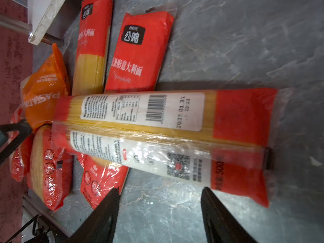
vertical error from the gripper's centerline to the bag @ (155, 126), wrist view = Up 1.4 centimeters.
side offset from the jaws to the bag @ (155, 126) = Left 0.1 centimeters.
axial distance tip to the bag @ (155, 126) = 6.5 centimeters.
